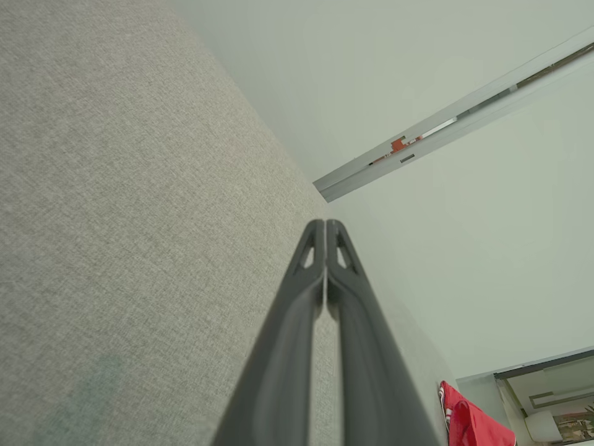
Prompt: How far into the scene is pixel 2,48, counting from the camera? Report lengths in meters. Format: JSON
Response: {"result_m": 0.169}

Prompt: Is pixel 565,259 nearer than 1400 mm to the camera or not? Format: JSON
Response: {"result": true}

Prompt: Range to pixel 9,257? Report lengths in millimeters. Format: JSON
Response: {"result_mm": 138}

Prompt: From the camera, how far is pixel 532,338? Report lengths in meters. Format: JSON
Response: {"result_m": 0.976}

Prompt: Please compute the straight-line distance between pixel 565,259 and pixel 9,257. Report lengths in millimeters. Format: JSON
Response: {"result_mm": 1098}

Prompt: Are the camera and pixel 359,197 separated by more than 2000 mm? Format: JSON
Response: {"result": false}

